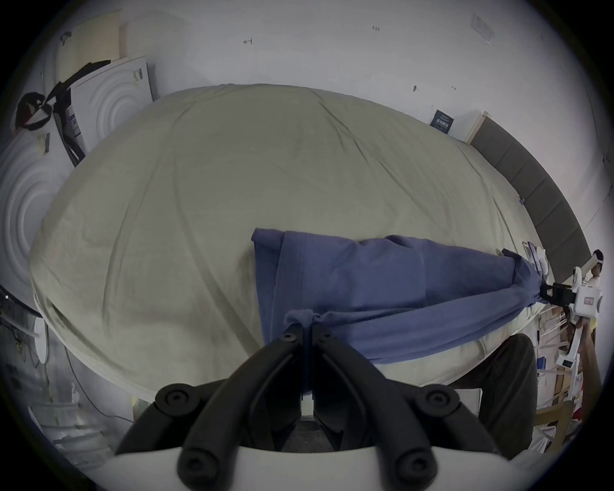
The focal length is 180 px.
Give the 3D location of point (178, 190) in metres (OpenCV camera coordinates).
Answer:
(-0.186, -0.080, 0.212)

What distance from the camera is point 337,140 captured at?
1.112 feet

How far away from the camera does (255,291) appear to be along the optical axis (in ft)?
0.54

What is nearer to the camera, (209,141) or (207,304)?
(207,304)

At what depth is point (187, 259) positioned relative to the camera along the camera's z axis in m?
0.17

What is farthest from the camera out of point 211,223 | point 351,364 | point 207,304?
point 211,223

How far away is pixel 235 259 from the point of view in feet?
0.58

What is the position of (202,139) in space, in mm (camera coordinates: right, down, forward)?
(-211, -215, 287)

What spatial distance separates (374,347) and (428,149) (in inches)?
24.21

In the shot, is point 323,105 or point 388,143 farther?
point 323,105

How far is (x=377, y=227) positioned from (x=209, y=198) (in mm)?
224

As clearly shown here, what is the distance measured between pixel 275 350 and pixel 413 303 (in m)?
0.15

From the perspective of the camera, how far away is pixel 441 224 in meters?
0.26

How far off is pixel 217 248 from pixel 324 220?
0.418 ft

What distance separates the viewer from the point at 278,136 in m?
0.32

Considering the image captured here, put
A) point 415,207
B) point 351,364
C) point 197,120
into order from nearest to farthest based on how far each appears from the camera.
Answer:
point 351,364
point 415,207
point 197,120

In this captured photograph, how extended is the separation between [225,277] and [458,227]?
1.292 ft

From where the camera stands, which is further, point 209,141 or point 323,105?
point 323,105

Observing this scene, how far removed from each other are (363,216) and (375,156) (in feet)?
0.61

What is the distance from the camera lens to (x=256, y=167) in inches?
10.06

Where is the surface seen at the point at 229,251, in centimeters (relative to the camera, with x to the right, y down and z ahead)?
(-8.2, 0.6, 18.0)

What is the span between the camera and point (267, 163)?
0.26m

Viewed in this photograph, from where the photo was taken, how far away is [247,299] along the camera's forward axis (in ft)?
0.52
